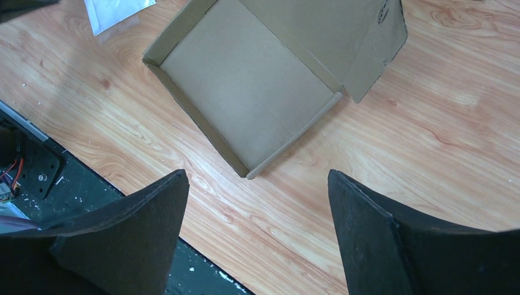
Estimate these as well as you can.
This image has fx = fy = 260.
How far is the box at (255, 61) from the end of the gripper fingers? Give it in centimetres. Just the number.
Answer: 20.2
